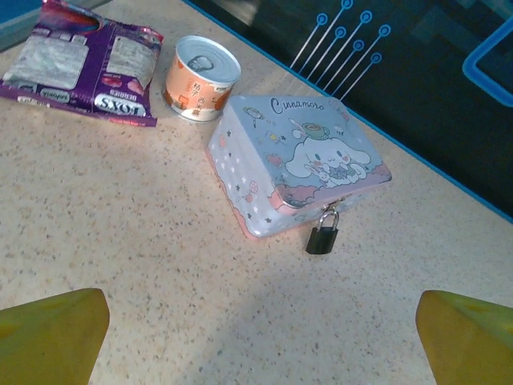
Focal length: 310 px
Would the purple snack bag @ column 84, row 63 survive a crop that discards the right half of the image? -> yes
Shifting the gripper to the camera's left: is that moving closer to the padlock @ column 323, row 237? -> no
